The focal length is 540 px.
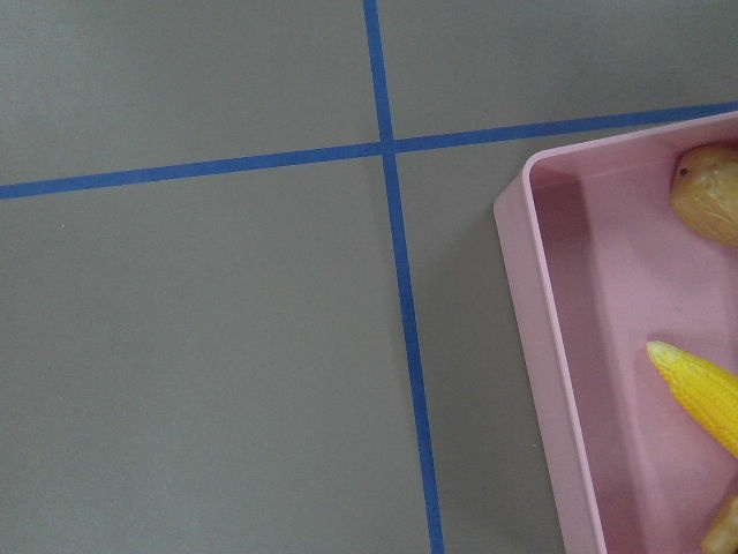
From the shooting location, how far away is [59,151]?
399mm

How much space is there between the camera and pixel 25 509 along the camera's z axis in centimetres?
40.0

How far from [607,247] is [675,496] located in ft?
0.66

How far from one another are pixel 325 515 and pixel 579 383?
0.716 ft

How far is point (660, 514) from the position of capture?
1.358 ft

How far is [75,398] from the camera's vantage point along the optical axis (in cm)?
40.1

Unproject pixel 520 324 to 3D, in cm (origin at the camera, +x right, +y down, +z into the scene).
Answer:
(11.1, 3.3, 39.6)

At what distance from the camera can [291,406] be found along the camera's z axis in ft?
1.33

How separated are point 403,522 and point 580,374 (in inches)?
6.96

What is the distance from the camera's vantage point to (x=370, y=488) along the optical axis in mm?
409

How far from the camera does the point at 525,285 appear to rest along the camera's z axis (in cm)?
35.8

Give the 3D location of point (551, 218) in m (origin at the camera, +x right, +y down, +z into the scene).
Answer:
(0.139, -0.047, 0.411)

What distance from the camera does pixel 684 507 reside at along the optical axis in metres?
0.41

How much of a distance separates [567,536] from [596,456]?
63 mm

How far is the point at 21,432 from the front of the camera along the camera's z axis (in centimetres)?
39.9

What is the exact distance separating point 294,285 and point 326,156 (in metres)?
0.10

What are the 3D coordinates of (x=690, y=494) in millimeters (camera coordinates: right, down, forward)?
(249, 166, 415)

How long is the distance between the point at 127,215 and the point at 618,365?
390 millimetres
